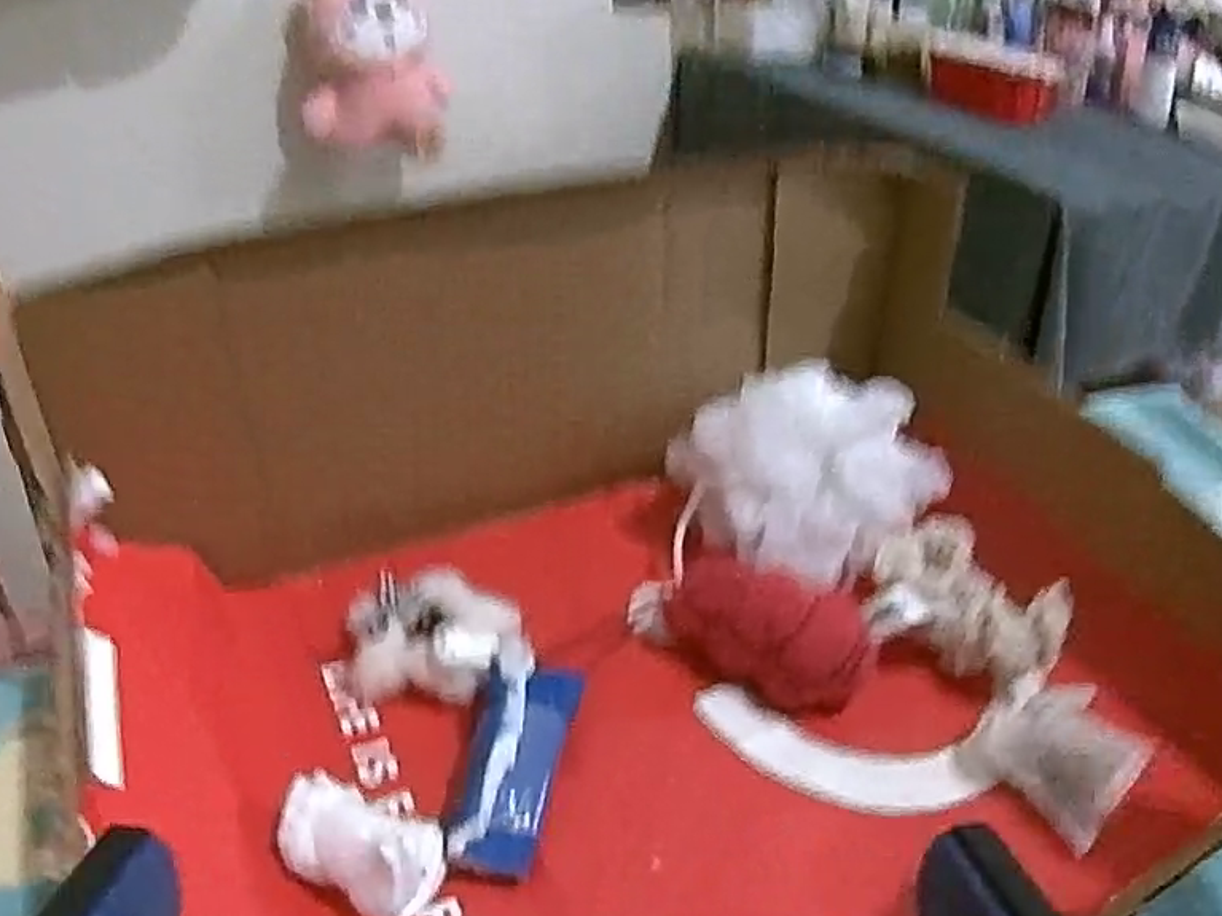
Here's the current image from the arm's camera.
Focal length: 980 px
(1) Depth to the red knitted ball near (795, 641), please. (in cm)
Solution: 31 centimetres
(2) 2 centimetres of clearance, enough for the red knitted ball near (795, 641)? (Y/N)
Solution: N
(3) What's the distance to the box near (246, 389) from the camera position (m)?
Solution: 0.32 metres
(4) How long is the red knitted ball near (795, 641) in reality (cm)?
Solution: 7 centimetres
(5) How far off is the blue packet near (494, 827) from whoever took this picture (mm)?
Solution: 266 millimetres
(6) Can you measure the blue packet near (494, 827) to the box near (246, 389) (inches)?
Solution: 7 inches
